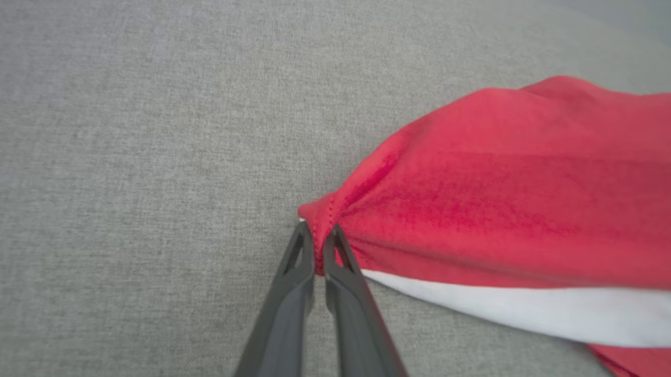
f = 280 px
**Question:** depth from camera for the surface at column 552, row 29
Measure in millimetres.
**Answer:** That's 275 millimeters.

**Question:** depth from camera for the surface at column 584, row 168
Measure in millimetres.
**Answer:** That's 116 millimeters.

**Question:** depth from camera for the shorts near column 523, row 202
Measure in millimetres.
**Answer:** That's 116 millimeters.

